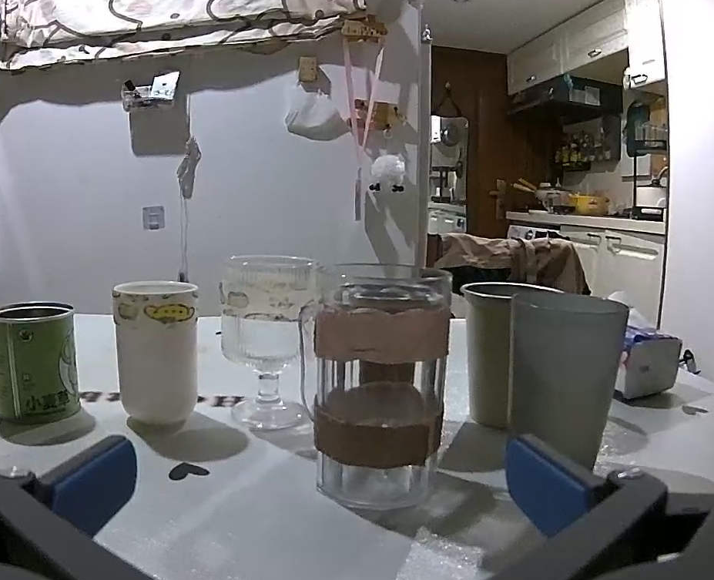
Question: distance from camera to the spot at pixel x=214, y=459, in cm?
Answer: 34.2 cm

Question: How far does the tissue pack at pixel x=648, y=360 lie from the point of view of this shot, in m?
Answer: 0.463 m

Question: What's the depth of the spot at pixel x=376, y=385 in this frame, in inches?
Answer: 11.2 in

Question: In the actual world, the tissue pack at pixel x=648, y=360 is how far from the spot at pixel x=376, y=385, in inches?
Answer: 12.2 in

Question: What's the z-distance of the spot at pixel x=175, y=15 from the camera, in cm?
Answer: 119.3 cm

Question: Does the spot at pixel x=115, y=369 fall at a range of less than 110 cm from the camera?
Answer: yes

